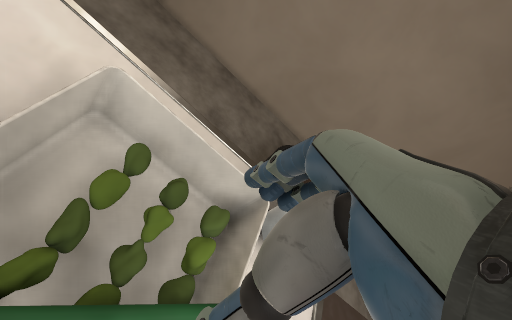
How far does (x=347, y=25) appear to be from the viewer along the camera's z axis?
4.866 feet

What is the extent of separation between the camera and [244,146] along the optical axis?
62.65 inches

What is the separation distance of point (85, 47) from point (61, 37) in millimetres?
23

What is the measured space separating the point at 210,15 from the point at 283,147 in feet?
3.055

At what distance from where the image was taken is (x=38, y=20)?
29.2 cm

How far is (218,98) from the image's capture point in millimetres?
1642

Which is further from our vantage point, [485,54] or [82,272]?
[485,54]

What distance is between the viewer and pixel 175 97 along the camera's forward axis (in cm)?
36.3

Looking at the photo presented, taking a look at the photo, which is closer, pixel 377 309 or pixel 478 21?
pixel 377 309

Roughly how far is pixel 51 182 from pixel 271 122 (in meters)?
1.700

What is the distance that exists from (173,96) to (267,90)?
60.94 inches

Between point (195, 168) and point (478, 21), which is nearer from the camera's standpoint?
point (195, 168)

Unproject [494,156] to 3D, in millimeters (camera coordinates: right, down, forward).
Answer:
(1417, -21, 1679)

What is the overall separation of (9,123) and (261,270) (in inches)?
7.07

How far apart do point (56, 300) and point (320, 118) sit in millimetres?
1800

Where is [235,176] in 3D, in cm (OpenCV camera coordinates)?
(-2.0, 1.6, 27.9)

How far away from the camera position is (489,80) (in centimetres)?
144.6

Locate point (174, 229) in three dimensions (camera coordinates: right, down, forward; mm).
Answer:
(-79, 68, 276)

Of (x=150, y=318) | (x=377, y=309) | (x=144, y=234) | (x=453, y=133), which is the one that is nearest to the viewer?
(x=377, y=309)

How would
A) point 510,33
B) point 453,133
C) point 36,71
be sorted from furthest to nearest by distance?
point 453,133, point 510,33, point 36,71

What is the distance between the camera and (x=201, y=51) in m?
1.750

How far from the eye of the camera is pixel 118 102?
0.264m

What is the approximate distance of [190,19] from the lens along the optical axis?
1.712 meters
